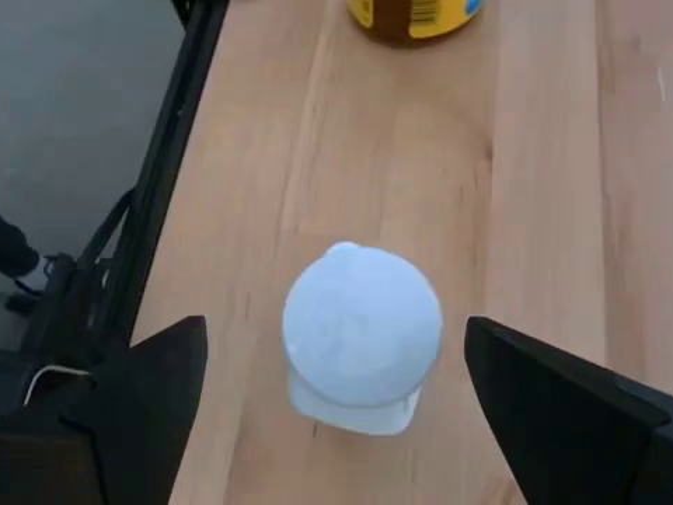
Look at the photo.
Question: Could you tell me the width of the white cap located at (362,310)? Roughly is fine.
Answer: I'd put it at 4 centimeters.

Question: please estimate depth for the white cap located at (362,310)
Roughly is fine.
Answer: Around 11 centimeters.

